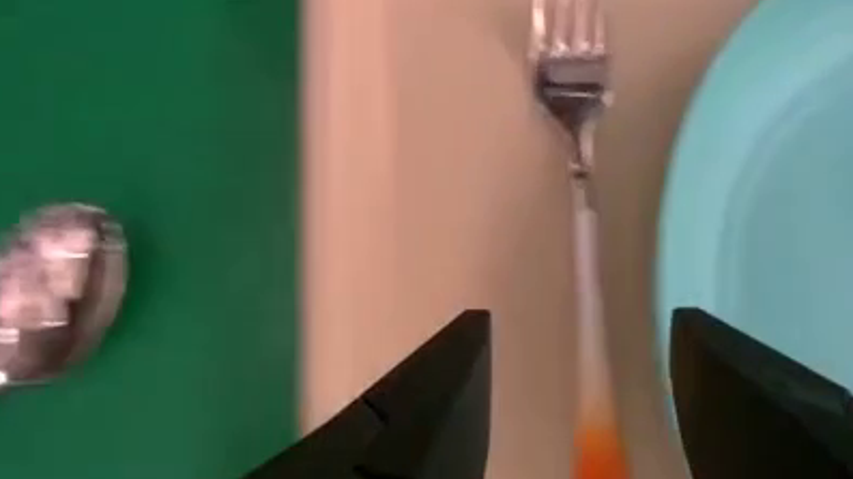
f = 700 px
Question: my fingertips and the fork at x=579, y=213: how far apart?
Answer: It measures 10.4cm.

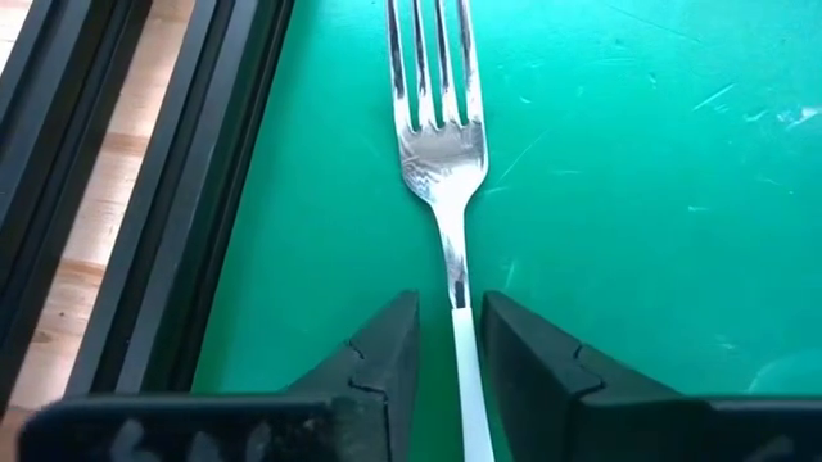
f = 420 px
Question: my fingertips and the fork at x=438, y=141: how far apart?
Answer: It measures 4.9cm.

